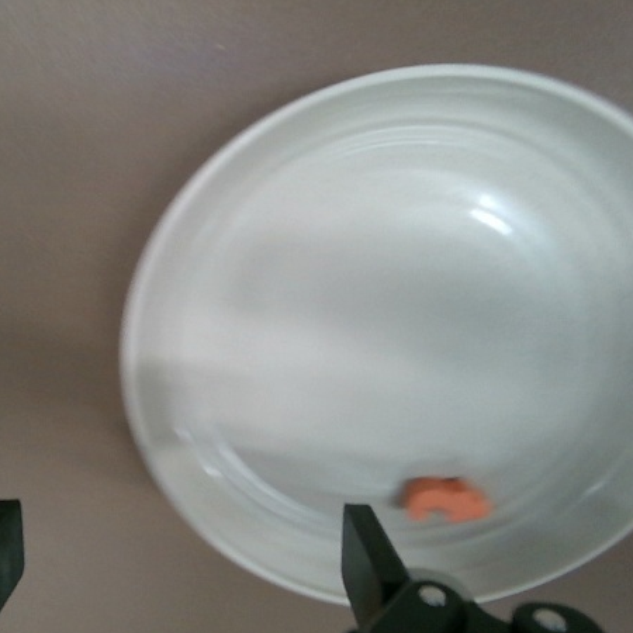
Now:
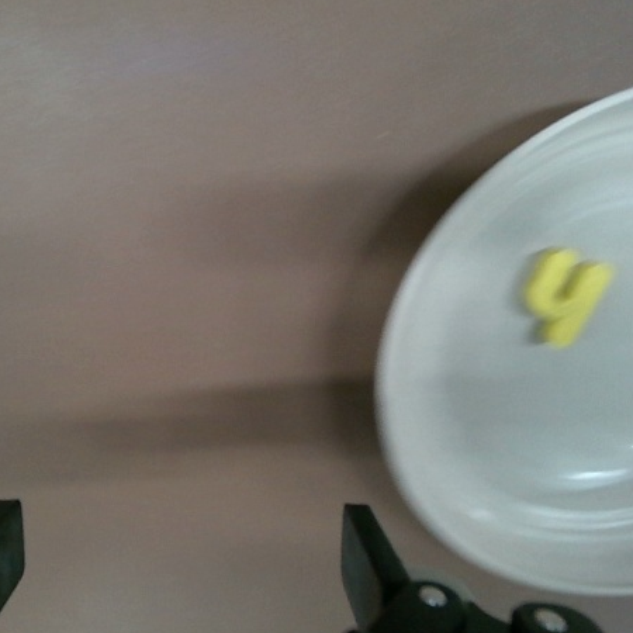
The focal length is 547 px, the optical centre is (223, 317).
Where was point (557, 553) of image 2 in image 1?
[281, 545]
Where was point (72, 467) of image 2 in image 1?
out of view
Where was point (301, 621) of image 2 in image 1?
[28, 543]
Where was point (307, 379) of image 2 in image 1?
[86, 288]
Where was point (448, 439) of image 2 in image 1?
[204, 395]
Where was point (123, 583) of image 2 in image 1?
out of view
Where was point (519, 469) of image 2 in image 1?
[271, 451]
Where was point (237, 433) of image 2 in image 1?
[3, 324]
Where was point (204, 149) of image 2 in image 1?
[34, 0]
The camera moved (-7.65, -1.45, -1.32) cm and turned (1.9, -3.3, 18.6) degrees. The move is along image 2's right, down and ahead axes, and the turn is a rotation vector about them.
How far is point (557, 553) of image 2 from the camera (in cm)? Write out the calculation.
Same point in image 1: (281, 545)
Lens distortion: small
With the camera's turn undone = (281, 545) rotated by (-1.9, 3.3, -18.6) degrees = (388, 533)
Parallax in x = 388 − 557 = -169 px
Pixels from centre = 388 − 223 = 165 px
Depth = (focal length × move right − pixels from centre × move ahead) / parallax = (547 × (-7.65) − 165 × (-1.32)) / (-169) = (-4184.55 − (-217.8)) / (-169) = -3966.75 / (-169) = 23.5 cm
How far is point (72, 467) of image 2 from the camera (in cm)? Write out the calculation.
Same point in image 1: out of view, so can't triangulate
Depth ≈ 25.0 cm
